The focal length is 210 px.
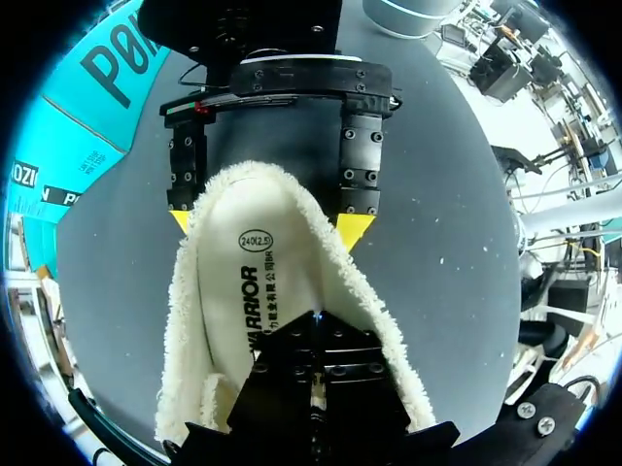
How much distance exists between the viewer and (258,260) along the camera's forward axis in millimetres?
98

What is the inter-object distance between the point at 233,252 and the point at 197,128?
0.082 meters

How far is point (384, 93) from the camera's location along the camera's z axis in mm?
88

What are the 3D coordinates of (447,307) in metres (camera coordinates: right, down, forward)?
(0.104, 0.055, 0.132)

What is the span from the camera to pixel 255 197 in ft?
0.318

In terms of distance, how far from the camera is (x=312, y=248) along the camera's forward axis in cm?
9.9

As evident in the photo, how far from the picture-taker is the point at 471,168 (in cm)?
14.8

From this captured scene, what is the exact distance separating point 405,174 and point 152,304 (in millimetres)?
228

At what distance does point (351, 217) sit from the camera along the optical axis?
4.50 inches

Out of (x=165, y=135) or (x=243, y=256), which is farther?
(x=165, y=135)

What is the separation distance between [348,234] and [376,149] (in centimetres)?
5.2

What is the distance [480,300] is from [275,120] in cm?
23.3

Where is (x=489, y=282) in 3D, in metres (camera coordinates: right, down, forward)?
(0.160, 0.041, 0.136)

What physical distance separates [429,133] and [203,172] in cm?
18.9

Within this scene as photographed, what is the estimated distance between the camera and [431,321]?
130 millimetres

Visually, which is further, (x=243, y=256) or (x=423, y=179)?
(x=423, y=179)

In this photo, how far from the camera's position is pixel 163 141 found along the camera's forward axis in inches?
5.45

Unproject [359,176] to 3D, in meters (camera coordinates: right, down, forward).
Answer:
(0.024, -0.034, 0.107)

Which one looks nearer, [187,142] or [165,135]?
[187,142]

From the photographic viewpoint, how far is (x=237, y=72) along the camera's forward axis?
0.077 meters

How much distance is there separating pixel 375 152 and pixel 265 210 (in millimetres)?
67
